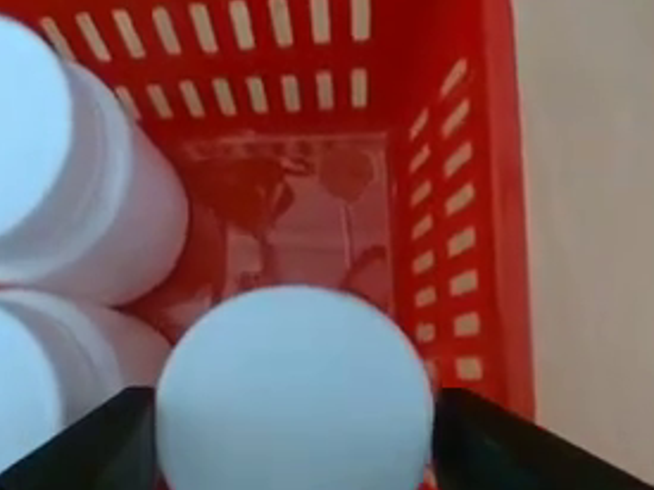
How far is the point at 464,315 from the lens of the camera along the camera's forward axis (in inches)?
5.09

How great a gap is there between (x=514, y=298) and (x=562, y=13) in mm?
90

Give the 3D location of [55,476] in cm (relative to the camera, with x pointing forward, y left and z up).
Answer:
(7.2, 2.7, -2.3)

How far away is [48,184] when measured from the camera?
10.4 cm

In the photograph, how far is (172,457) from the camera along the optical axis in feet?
0.315

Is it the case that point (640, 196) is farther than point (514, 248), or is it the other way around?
point (640, 196)

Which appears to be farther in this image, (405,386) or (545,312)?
(545,312)

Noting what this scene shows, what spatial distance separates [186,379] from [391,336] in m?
0.027

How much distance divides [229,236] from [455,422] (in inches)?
3.39

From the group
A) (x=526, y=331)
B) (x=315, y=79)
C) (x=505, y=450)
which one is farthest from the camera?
(x=315, y=79)

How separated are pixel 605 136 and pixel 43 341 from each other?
0.422 feet

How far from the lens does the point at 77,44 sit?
14.1 cm

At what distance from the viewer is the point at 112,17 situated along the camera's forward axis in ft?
0.445

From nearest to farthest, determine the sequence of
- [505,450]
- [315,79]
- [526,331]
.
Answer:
1. [505,450]
2. [526,331]
3. [315,79]

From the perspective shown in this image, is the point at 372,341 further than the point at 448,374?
No

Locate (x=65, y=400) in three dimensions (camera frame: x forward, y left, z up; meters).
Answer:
(0.098, 0.035, -0.021)

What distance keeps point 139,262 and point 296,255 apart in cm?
3.8

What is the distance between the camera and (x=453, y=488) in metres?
0.098

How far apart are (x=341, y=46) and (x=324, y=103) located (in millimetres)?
19

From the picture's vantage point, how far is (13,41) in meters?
0.107

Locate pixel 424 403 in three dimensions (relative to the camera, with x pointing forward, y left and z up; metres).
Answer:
(0.099, -0.012, -0.020)

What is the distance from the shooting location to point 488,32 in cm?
12.2

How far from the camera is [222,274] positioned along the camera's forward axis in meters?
0.170
